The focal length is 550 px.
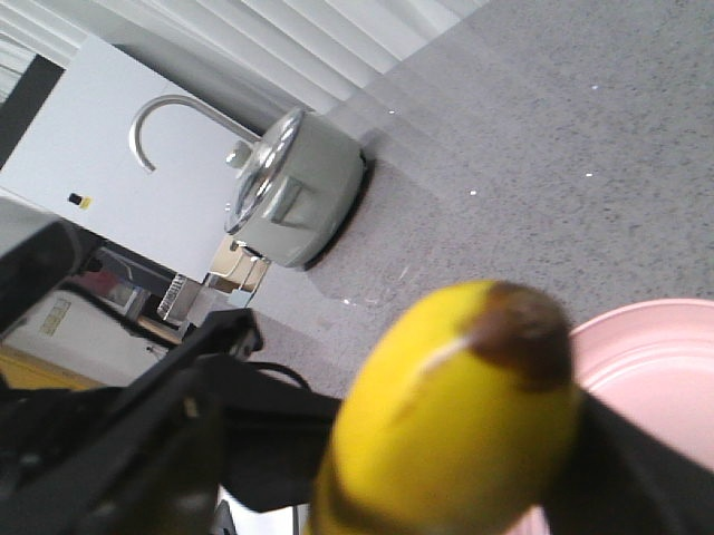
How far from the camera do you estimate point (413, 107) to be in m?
0.827

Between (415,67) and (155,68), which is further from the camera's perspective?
(155,68)

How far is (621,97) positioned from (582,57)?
9.3cm

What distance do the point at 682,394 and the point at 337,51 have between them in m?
0.923

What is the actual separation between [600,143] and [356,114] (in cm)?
70.6

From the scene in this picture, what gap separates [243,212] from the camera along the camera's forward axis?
2.774 ft

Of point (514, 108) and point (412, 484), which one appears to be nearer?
point (412, 484)

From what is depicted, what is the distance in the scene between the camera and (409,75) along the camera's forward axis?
0.915 meters

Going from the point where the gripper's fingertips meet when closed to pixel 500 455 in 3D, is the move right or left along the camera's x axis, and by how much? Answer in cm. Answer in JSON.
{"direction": "right", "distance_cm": 1.7}

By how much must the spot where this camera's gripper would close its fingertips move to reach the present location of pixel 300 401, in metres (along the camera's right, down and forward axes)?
(-0.019, 0.013, 0.053)

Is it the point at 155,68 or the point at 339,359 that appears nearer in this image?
the point at 339,359

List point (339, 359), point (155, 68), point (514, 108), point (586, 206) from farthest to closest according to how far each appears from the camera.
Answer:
point (155, 68) > point (339, 359) > point (514, 108) > point (586, 206)

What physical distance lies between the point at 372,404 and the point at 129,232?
1.742 m

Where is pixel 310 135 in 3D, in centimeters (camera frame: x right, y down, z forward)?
(-6.3, -17.7, 81.5)

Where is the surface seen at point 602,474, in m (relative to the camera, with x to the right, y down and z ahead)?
(0.036, 0.032, 0.080)

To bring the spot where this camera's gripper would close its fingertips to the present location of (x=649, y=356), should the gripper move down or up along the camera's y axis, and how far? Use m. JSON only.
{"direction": "down", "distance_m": 0.022}

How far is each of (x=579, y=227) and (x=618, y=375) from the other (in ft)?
0.421

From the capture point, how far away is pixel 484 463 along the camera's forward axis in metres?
0.077

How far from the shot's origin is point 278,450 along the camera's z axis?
0.164m

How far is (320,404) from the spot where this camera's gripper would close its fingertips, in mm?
57

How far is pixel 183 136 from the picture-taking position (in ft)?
5.517

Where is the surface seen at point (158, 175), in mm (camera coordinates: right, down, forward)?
(-592, -241, 1681)

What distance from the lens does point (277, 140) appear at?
87.3 centimetres

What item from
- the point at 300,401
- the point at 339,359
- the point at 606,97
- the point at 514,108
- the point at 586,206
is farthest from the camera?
the point at 339,359

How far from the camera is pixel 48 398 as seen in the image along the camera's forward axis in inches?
6.81

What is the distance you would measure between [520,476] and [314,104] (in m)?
1.289

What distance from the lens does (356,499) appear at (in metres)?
0.087
